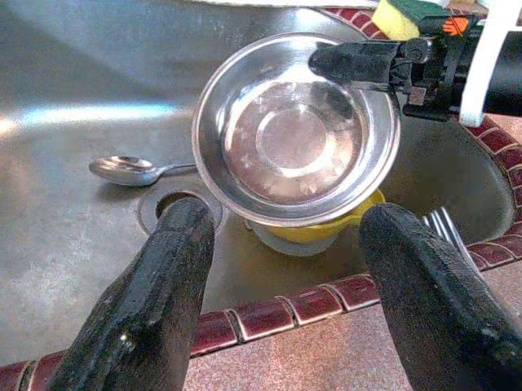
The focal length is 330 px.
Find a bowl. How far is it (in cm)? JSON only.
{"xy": [294, 130], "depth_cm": 25.9}
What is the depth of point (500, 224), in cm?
20.4
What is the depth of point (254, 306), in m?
0.123
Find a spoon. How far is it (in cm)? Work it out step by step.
Pixel: (130, 169)
Opposite edges: (139, 186), (142, 159)
Apparent size = √((142 - 139)² + (186 - 159)²) = 27 px
Physical size ≈ 3.0 cm
Distance from the camera = focal length × physical size / apparent size = 330 × 3.0 / 27 = 36.7 cm
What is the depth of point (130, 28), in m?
0.321
